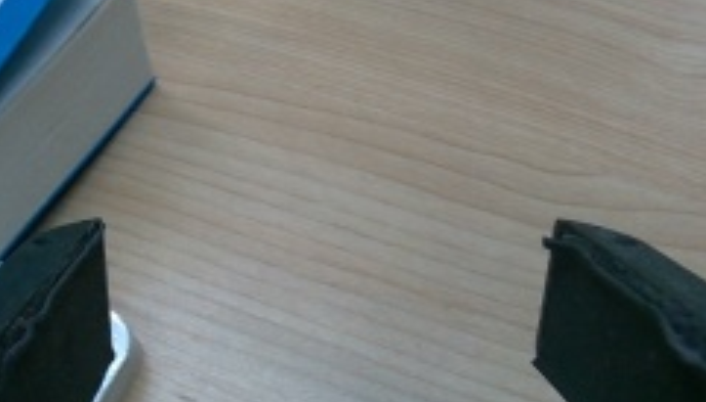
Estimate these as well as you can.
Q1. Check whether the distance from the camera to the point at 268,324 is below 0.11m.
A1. no

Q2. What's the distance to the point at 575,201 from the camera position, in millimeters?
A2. 172mm

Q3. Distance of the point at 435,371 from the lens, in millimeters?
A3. 144mm

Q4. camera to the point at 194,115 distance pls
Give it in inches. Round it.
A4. 7in

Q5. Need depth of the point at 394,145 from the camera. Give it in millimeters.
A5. 182mm

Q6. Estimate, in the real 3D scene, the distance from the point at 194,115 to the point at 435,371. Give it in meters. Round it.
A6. 0.10m

